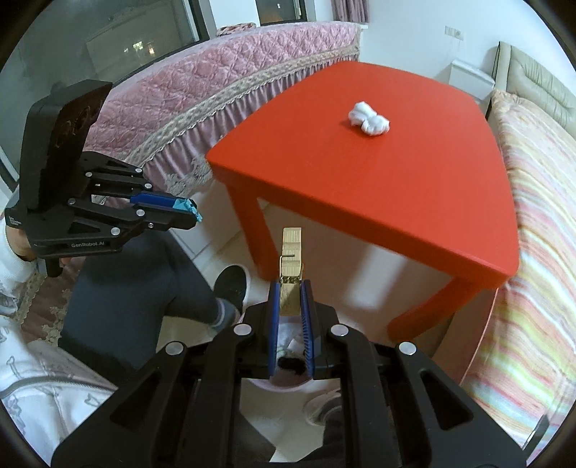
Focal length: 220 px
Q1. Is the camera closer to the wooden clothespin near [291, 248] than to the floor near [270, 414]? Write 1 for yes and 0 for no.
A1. 1

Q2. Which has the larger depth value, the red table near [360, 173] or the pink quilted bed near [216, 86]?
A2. The pink quilted bed, by depth.

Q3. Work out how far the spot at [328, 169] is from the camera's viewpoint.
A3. It's roughly 28.7 cm from the lens.

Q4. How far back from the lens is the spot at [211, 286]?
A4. Approximately 71.3 cm.

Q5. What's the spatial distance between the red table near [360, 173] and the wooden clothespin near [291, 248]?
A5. Approximately 19.0 cm.

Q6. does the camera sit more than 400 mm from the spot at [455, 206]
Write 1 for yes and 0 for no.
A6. 0

